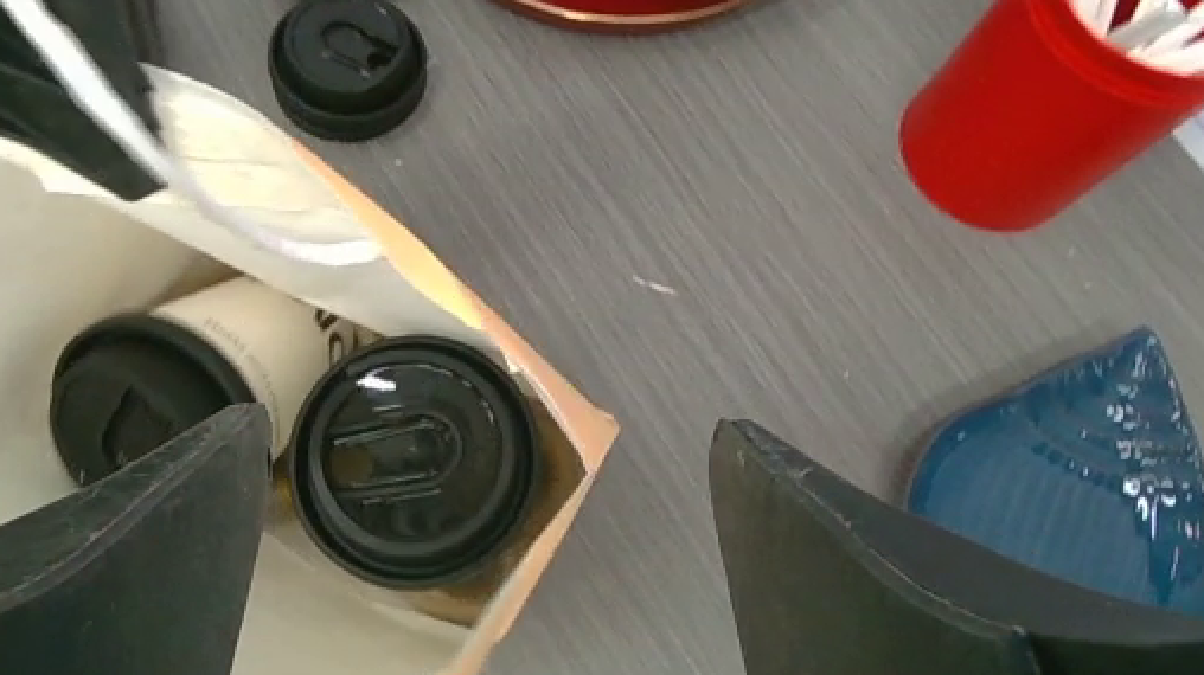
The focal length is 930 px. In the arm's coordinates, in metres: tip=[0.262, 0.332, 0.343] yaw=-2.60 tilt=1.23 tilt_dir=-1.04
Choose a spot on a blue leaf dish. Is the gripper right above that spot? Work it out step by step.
Blue leaf dish: at (1072, 474)
Going straight down, the gripper lands at: (471, 592)
Error right in the picture ≈ 0.302 m
Error up in the picture ≈ 0.058 m
Picture right, in the arm's axes = (cos(yaw), sin(yaw)) = (cos(-2.60), sin(-2.60)) = (-0.857, -0.516)
Picture up, in the arm's axes = (-sin(yaw), cos(yaw)) = (0.516, -0.857)
Move = error right · picture right + error up · picture up = 0.302 · (-0.857, -0.516) + 0.058 · (0.516, -0.857) = (-0.229, -0.206) m
Goal = tip + move = (0.262, 0.332) + (-0.229, -0.206) = (0.033, 0.126) m
Distance to move = √((-0.229)² + (-0.206)²) = 0.308 m
Lined up (within 0.02 m)? 0.308 ≥ 0.02, so no
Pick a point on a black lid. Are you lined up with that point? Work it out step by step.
Black lid: at (344, 53)
Going straight down, the gripper lands at: (471, 592)
Error right in the picture ≈ -0.076 m
Error up in the picture ≈ 0.284 m
Picture right, in the arm's axes = (cos(yaw), sin(yaw)) = (cos(-2.60), sin(-2.60)) = (-0.857, -0.516)
Picture up, in the arm's axes = (-sin(yaw), cos(yaw)) = (0.516, -0.857)
Move = error right · picture right + error up · picture up = -0.076 · (-0.857, -0.516) + 0.284 · (0.516, -0.857) = (0.212, -0.204) m
Goal = tip + move = (0.262, 0.332) + (0.212, -0.204) = (0.474, 0.128) m
Distance to move = √(0.212² + (-0.204)²) = 0.294 m
Lined up (within 0.02 m)? 0.294 ≥ 0.02, so no
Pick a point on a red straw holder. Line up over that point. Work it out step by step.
Red straw holder: at (1034, 112)
Going straight down, the gripper lands at: (471, 592)
Error right in the picture ≈ 0.263 m
Error up in the picture ≈ 0.215 m
Picture right, in the arm's axes = (cos(yaw), sin(yaw)) = (cos(-2.60), sin(-2.60)) = (-0.857, -0.516)
Picture up, in the arm's axes = (-sin(yaw), cos(yaw)) = (0.516, -0.857)
Move = error right · picture right + error up · picture up = 0.263 · (-0.857, -0.516) + 0.215 · (0.516, -0.857) = (-0.114, -0.320) m
Goal = tip + move = (0.262, 0.332) + (-0.114, -0.320) = (0.148, 0.012) m
Distance to move = √((-0.114)² + (-0.320)²) = 0.340 m
Lined up to begin with (within 0.02 m)? 0.340 ≥ 0.02, so no
